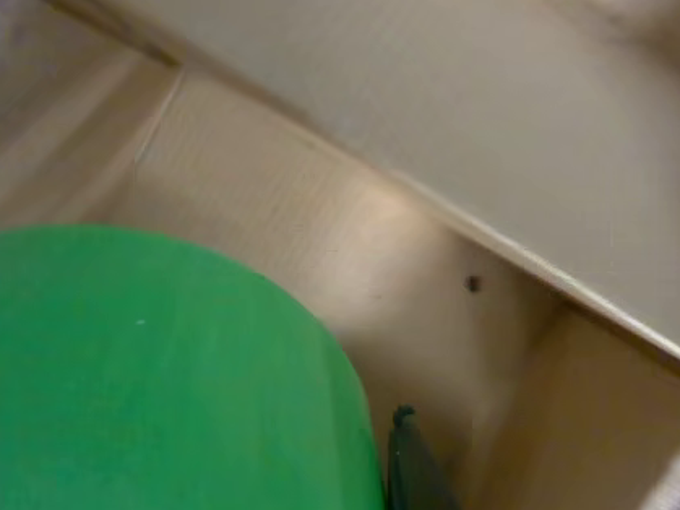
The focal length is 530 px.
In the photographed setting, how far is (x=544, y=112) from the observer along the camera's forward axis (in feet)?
0.49

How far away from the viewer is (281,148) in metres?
0.21

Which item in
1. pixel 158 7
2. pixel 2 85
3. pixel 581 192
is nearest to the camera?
pixel 158 7

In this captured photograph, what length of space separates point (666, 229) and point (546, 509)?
3.84 inches

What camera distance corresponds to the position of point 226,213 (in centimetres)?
21.8

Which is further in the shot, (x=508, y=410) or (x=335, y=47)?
(x=508, y=410)

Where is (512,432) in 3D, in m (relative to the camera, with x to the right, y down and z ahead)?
(0.070, 0.072, 0.212)

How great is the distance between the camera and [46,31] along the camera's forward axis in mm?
204

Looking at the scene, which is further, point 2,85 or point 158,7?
point 2,85

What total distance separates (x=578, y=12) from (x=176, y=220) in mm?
177

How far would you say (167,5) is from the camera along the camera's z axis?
117 millimetres

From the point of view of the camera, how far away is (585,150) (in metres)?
0.15

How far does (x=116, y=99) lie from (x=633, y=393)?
21.2 cm

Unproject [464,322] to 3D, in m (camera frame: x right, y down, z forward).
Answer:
(0.054, 0.029, 0.226)

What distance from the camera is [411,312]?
0.23 m

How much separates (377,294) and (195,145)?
9.6cm

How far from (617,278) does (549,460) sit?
84 mm

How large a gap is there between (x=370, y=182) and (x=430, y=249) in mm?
38

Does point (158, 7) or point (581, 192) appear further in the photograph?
point (581, 192)

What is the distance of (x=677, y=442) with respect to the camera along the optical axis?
0.14 meters

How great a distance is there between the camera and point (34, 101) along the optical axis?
0.685ft

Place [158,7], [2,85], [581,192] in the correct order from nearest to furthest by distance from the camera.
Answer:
1. [158,7]
2. [581,192]
3. [2,85]

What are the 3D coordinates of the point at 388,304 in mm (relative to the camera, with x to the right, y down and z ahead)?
(21, 21, 225)
